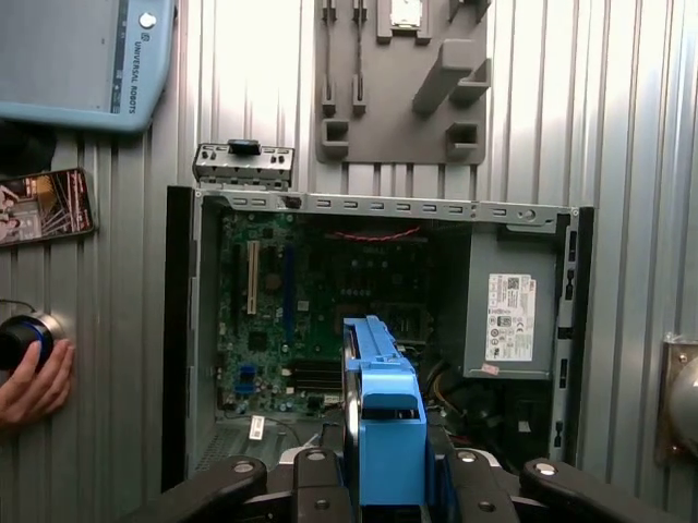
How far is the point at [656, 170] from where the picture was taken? Looks like 53.6 cm.
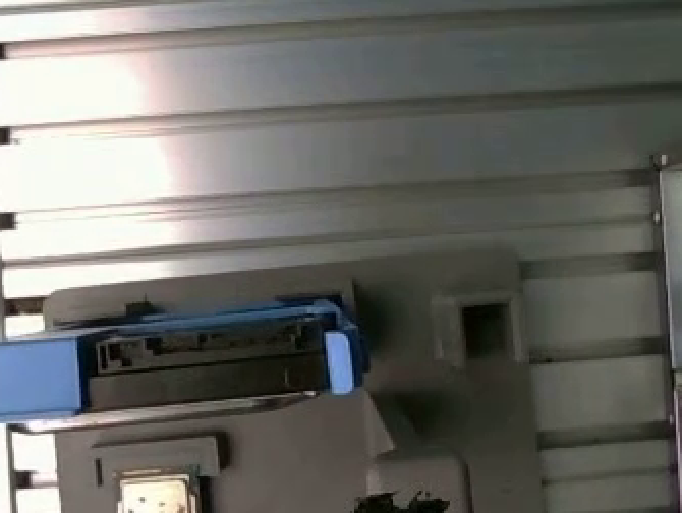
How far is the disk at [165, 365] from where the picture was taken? Looks like 21.8 cm.
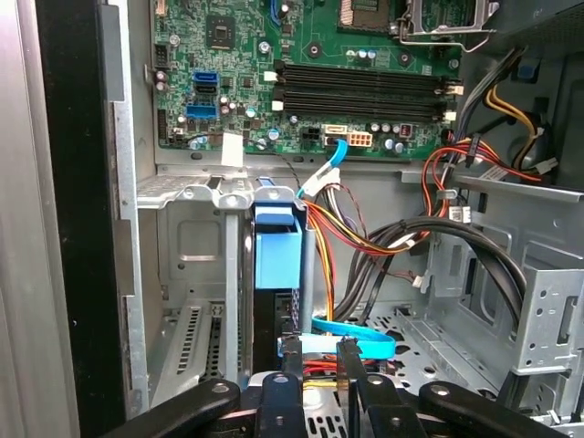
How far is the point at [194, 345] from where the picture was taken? Looks like 25.3 cm.
